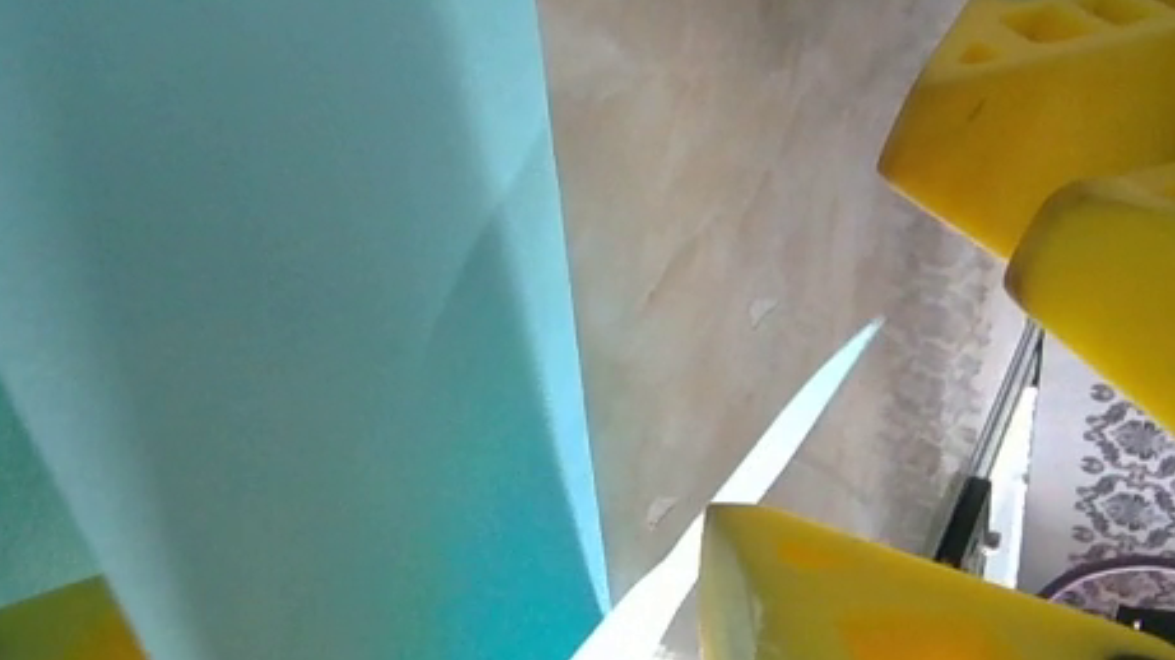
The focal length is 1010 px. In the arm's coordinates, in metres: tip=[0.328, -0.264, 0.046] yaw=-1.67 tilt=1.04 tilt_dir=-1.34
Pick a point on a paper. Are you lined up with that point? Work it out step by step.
Paper: pixel (200, 75)
Going straight down, the gripper lands at: (329, 477)
Error right in the image ≈ -0.015 m
Error up in the image ≈ 0.045 m
Image right, in the arm's axes = (cos(yaw), sin(yaw)) = (cos(-1.67), sin(-1.67)) = (-0.099, -0.995)
Image up, in the arm's axes = (-sin(yaw), cos(yaw)) = (0.995, -0.099)
Move = error right · image right + error up · image up = -0.015 · (-0.099, -0.995) + 0.045 · (0.995, -0.099) = (0.046, 0.010) m
Goal = tip + move = (0.328, -0.264) + (0.046, 0.010) = (0.374, -0.254) m
Distance to move = √(0.046² + 0.010²) = 0.047 m
Lined up (within 0.02 m)? 0.047 ≥ 0.02, so no
